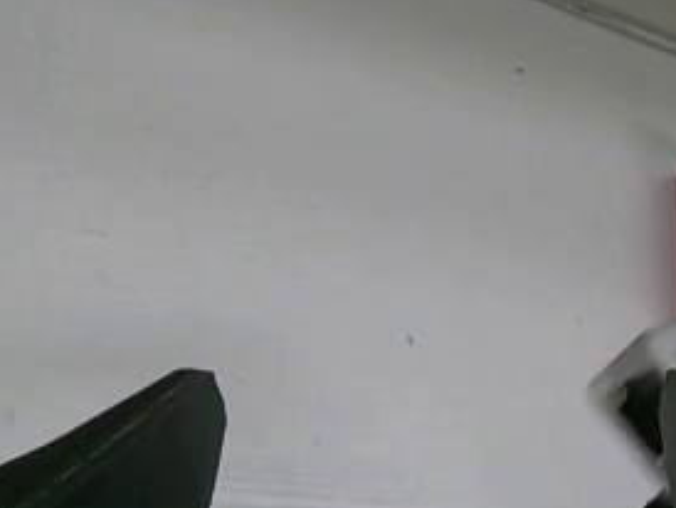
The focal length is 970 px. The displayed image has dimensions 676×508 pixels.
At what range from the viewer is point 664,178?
641 mm

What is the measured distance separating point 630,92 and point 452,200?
0.242 metres

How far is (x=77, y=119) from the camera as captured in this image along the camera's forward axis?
428 mm

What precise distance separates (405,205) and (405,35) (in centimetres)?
13.8

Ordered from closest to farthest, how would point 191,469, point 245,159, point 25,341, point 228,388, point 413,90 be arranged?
point 191,469 < point 25,341 < point 228,388 < point 245,159 < point 413,90

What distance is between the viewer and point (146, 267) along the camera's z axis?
1.317 feet

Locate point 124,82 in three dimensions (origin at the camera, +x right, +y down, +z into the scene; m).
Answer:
(-0.094, -0.077, 0.452)

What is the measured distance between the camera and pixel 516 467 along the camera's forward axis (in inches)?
17.06

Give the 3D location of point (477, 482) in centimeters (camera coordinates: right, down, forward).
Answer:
(6.1, 10.0, 41.8)

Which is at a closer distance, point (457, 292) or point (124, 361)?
point (124, 361)

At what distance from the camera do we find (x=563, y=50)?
669 millimetres

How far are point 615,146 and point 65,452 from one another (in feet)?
1.880

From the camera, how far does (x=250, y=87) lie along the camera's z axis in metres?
0.491

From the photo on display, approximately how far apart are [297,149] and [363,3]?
0.473ft

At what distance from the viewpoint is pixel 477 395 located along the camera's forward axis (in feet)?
1.465

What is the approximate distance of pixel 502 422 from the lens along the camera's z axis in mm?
445

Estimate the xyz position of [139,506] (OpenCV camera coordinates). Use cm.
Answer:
(-2.3, 2.9, 11.5)

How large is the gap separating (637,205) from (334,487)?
32.0 centimetres

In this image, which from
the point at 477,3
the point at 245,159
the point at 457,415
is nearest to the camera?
the point at 457,415

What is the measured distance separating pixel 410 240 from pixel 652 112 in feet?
0.969

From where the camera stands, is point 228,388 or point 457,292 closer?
point 228,388

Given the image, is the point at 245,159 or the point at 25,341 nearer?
the point at 25,341

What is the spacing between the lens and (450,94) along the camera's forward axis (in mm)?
572
